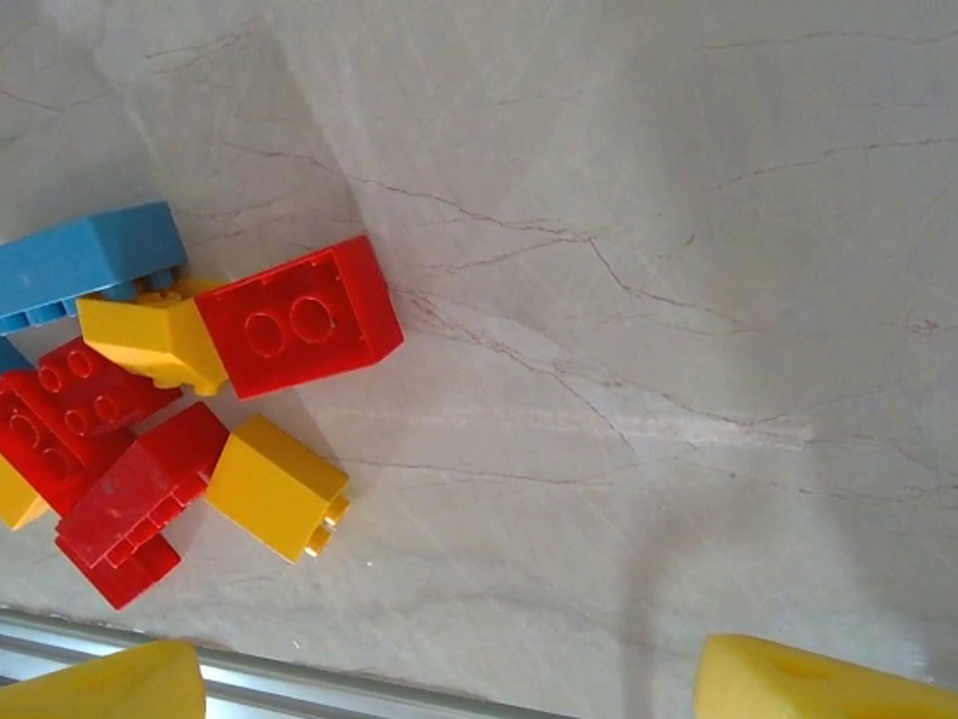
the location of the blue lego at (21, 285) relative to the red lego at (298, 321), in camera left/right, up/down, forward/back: 8 cm to the left, 1 cm up and 1 cm forward
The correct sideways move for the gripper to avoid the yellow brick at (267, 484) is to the right.
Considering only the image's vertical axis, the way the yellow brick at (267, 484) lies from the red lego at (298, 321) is down.
